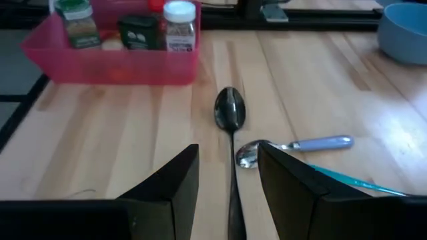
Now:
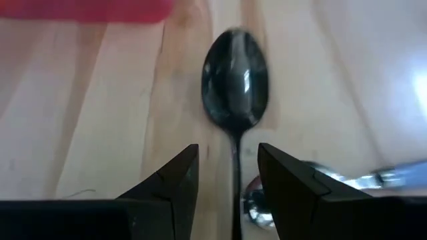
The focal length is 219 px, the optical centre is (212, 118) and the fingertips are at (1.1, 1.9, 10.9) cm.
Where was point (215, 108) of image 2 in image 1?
[221, 120]
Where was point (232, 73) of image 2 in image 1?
[228, 104]
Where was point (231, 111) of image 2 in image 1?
[228, 121]
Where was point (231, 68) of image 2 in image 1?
[227, 102]
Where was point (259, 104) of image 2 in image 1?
[240, 118]
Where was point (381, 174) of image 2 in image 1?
[293, 143]
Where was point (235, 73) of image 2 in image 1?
[229, 104]
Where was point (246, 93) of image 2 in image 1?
[234, 112]
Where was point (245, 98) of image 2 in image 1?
[234, 114]
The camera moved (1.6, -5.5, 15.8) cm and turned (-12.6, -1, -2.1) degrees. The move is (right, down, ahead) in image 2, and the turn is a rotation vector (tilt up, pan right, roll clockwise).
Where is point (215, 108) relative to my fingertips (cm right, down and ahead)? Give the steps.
Match in image 1: (221, 120)
Lens distortion: small
Corrected for the turn = (221, 120) rotated by (12.6, 1, 2.1) degrees = (226, 72)
Parallax in y = 72 − 108 = -36 px
Pixels from centre = 72 − 118 = -46 px
Depth = (focal length × move down − pixels from centre × move ahead) ÷ parallax = (219 × (-5.5) − (-46) × 15.8) ÷ (-36) = (-1204.5 − (-726.8)) ÷ (-36) = -477.7 ÷ (-36) = 13.3 cm
Right of the camera = (x − centre x) × depth ÷ focal length = (215 − 212) × 13.3 ÷ 219 = 0.2 cm
Down from the camera = (y − centre y) × depth ÷ focal length = (108 − 118) × 13.3 ÷ 219 = -0.6 cm
From the fingertips = (right, down, depth) − fingertips = (0.2, -0.6, 13.3) − (1.1, 1.9, 10.9) = (-0.9, -2.5, 2.4) cm
If I closed now, would that point be between the fingertips? no
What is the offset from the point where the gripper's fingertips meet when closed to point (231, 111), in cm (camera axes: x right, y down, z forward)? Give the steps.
Match in image 1: (228, 121)
Lens distortion: small
Corrected for the turn = (228, 121) rotated by (12.6, 1, 2.1) degrees = (233, 73)
Parallax in y = 73 − 111 = -38 px
Pixels from centre = 73 − 118 = -45 px
Depth = (focal length × move down − pixels from centre × move ahead) ÷ parallax = (219 × (-5.5) − (-45) × 15.8) ÷ (-38) = (-1204.5 − (-711)) ÷ (-38) = -493.5 ÷ (-38) = 13.0 cm
Right of the camera = (x − centre x) × depth ÷ focal length = (231 − 212) × 13.0 ÷ 219 = 1.1 cm
Down from the camera = (y − centre y) × depth ÷ focal length = (111 − 118) × 13.0 ÷ 219 = -0.4 cm
From the fingertips = (right, down, depth) − fingertips = (1.1, -0.4, 13.0) − (1.1, 1.9, 10.9) = (0.0, -2.3, 2.1) cm
If I closed now, would that point be between the fingertips? no
